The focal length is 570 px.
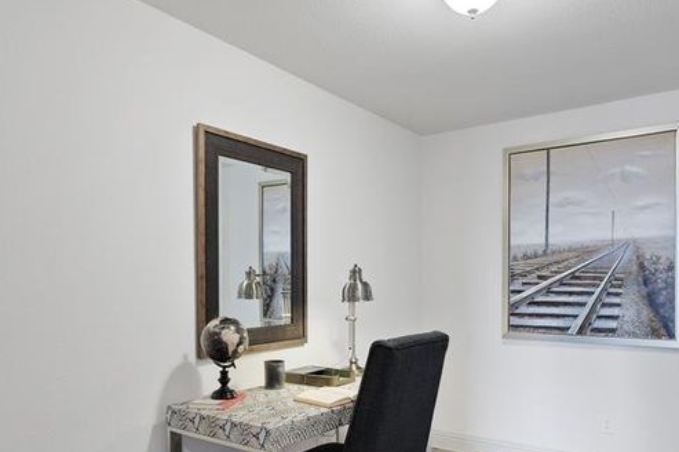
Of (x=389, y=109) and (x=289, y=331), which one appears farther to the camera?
(x=389, y=109)

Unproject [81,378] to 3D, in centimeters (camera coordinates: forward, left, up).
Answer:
(207, 95, -57)

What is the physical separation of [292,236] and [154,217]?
2.88ft

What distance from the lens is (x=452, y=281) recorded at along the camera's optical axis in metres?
4.22

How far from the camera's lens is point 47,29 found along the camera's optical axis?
2.12 m

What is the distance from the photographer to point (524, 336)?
3.85 metres

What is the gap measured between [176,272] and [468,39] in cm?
171

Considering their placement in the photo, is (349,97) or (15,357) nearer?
(15,357)

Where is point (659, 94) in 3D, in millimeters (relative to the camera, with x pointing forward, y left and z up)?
(3511, -1928, 775)

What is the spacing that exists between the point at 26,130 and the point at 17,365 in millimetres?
804

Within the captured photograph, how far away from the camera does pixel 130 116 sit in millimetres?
2352

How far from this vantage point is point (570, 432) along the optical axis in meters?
3.60

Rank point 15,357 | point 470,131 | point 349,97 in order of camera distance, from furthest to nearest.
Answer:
point 470,131, point 349,97, point 15,357

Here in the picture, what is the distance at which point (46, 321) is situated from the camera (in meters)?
1.99

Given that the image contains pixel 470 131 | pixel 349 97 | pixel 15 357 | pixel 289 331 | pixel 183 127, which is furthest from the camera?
pixel 470 131

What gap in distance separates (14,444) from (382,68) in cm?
241

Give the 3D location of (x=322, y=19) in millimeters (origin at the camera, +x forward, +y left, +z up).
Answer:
(2575, 69, 874)

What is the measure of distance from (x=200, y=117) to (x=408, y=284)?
215cm

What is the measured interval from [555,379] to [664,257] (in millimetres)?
1027

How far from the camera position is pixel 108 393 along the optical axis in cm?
215

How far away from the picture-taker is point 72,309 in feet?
6.81

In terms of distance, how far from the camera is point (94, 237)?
85.6 inches
